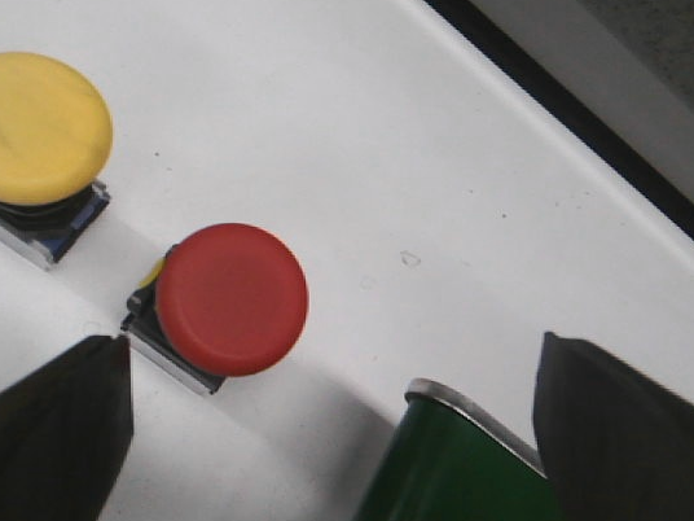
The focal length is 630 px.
Q: How far back from the lens is the green belt at pixel (453,495)? Round it.
A: 18 cm
Q: Give me the range from the camera to the red button at pixel (232,298). Round it.
A: 16 cm
Q: Camera-to-spot at pixel (618,46) range? Round it.
A: 28 cm
Q: what is distance between the yellow button at pixel (22,126) and the white worktop at pixel (312,105)
Round it.
A: 14 cm
Q: Ranking the spot at pixel (338,11) and the spot at pixel (36,508) by distance from the camera, which comes out farther?
A: the spot at pixel (338,11)
Q: distance between the spot at pixel (618,46) and the red button at pixel (232,298)? Round it.
A: 22 cm
Q: Please tell me the depth of the white worktop at pixel (312,105) as seen from the camera. Round it.
A: 27 cm
Q: Find out if the yellow button at pixel (22,126) is farther than 7 cm from the camera
Answer yes or no.
A: yes
